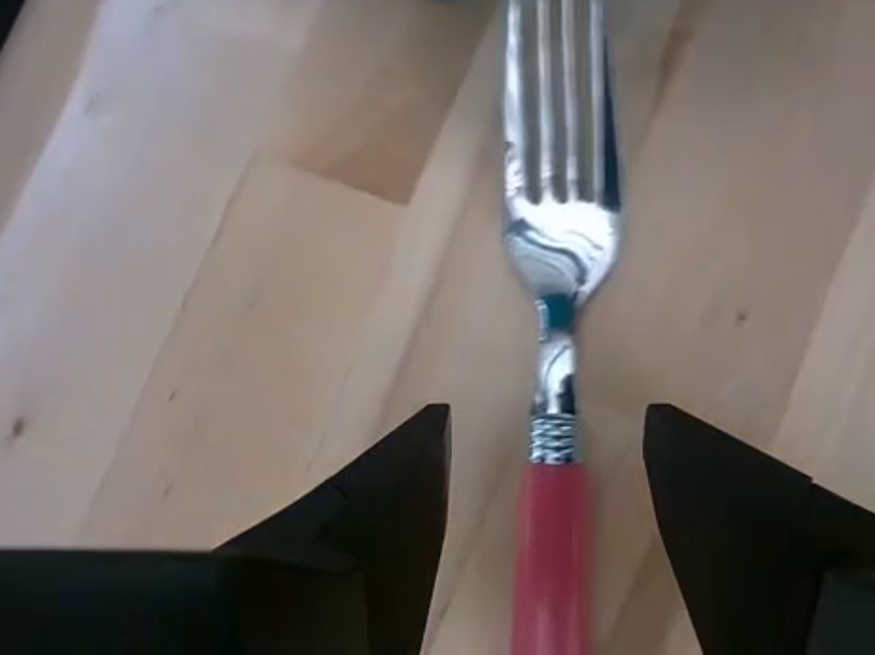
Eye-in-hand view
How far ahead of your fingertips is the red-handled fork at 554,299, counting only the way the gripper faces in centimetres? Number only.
2.9

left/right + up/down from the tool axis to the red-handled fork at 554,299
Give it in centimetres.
0.4 right / 1.5 up

